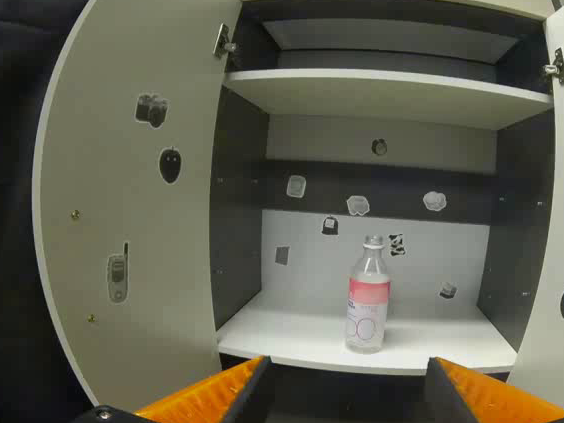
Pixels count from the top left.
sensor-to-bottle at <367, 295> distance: 41.0 centimetres
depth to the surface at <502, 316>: 41.6 centimetres
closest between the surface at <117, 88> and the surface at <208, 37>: the surface at <117, 88>
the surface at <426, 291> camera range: 58.4 centimetres
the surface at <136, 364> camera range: 26.4 centimetres
